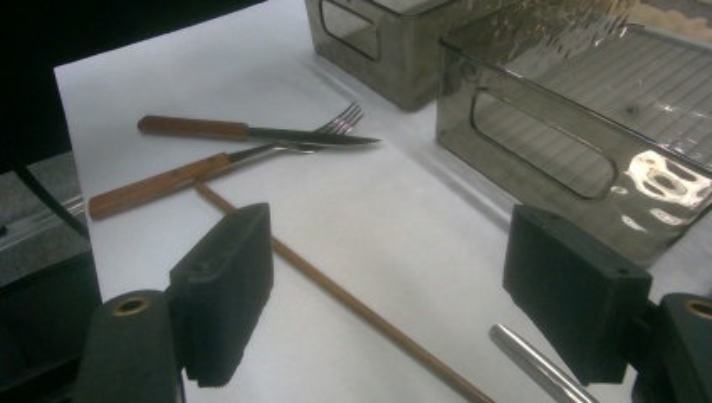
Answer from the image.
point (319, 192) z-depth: 9.7 in.
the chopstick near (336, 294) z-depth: 7.7 in.
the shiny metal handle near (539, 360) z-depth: 6.5 in.
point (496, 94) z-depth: 7.7 in.
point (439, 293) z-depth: 7.6 in.
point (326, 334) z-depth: 7.2 in.
